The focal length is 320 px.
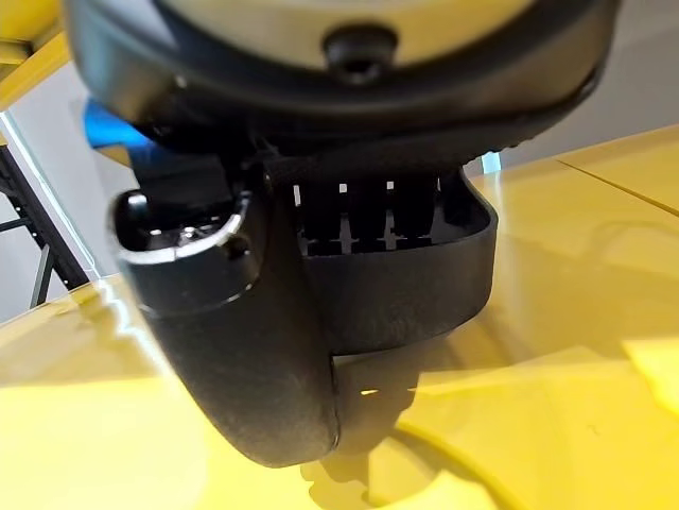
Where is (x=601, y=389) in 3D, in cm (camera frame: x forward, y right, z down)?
(9.3, 7.6, 3.6)

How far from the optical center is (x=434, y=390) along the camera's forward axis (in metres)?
0.112

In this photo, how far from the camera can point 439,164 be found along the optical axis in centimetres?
7.0

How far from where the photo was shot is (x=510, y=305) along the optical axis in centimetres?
14.3

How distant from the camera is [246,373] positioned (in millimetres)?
63

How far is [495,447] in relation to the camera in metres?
0.087

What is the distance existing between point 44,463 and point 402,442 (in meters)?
0.158

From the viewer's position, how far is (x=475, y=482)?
0.265ft

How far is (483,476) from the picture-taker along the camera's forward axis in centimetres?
8.1

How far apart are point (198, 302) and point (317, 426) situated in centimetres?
4.7

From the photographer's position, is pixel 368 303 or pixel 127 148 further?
pixel 368 303

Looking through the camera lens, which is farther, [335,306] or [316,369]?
[335,306]

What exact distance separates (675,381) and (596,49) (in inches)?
3.73

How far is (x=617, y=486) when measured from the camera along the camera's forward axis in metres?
0.070

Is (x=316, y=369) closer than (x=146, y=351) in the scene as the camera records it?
Yes

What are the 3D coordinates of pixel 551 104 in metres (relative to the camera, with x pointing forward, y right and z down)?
(0.052, 0.035, -0.026)

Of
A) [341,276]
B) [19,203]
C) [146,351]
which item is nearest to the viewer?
[341,276]

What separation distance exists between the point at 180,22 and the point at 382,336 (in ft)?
0.294

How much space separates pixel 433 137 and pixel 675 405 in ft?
0.315

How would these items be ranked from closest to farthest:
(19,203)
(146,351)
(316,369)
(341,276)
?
(316,369) → (341,276) → (146,351) → (19,203)

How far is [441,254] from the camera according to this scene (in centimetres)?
9.5

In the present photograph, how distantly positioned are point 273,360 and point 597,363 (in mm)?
103

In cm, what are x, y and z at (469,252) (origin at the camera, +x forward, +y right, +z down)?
(9.8, 4.0, -0.4)
